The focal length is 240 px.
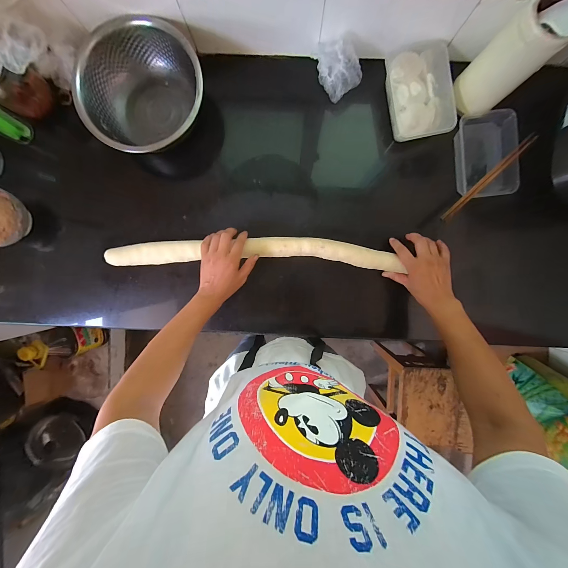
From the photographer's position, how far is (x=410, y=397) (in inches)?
35.57

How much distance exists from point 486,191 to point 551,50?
21.7cm

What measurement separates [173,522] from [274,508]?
0.067 meters

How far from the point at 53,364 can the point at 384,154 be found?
1543mm

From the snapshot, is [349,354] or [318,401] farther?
[349,354]

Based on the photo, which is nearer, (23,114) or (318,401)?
(318,401)

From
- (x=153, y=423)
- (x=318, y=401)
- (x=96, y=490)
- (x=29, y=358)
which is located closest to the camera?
(x=96, y=490)

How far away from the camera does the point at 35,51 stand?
422 millimetres

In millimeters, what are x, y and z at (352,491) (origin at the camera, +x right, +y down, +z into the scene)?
(52, 156, 181)

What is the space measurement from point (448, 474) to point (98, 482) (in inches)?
11.49

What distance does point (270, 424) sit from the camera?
0.730 feet

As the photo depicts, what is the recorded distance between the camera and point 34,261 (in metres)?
0.533

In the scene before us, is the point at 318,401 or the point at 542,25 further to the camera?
the point at 542,25

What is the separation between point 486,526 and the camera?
0.548 feet

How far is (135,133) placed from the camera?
1.661 feet

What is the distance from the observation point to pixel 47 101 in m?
0.494

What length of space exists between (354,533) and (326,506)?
0.021 metres

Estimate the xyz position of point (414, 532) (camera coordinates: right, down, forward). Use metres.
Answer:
(0.086, 0.165, 0.159)

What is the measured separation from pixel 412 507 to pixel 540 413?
2.813 feet

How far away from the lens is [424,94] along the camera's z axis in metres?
0.451

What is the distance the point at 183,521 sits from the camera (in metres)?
0.159

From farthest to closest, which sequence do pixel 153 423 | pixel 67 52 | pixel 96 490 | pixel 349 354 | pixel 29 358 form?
pixel 349 354 > pixel 29 358 > pixel 67 52 > pixel 153 423 > pixel 96 490

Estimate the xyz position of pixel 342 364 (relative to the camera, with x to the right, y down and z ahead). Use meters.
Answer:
(0.121, 0.166, 0.493)
